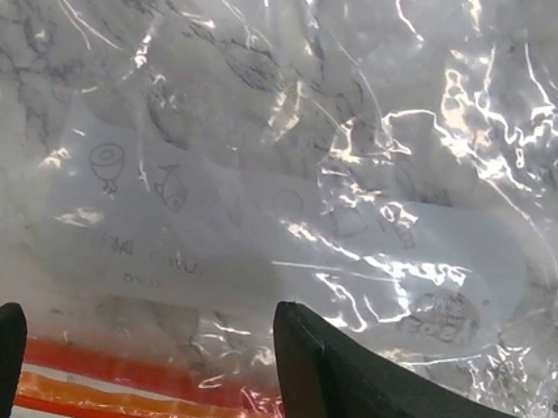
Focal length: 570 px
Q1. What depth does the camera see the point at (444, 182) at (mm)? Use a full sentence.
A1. By my estimate, the point at (444, 182) is 182 millimetres from the camera.

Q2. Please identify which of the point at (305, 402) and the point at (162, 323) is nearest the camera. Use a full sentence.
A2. Between the point at (305, 402) and the point at (162, 323), the one more in the foreground is the point at (305, 402).

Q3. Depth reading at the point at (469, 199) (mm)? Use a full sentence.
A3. Along the camera's viewing axis, the point at (469, 199) is 184 millimetres out.

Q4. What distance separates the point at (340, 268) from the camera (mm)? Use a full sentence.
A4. The distance from the camera to the point at (340, 268) is 182 millimetres.

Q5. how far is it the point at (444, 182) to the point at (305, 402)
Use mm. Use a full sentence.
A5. distance from the point at (444, 182) to the point at (305, 402) is roughly 89 millimetres

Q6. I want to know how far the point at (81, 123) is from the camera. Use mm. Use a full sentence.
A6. Seen from the camera, the point at (81, 123) lies at a depth of 164 millimetres.

